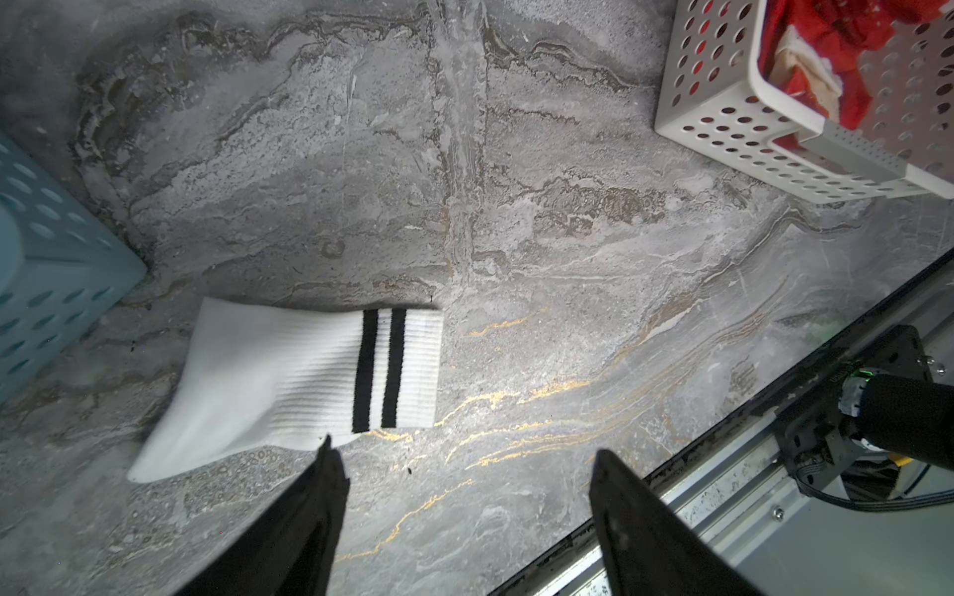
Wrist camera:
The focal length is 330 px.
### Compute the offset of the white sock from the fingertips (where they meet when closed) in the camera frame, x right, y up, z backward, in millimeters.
(-107, -2, -103)

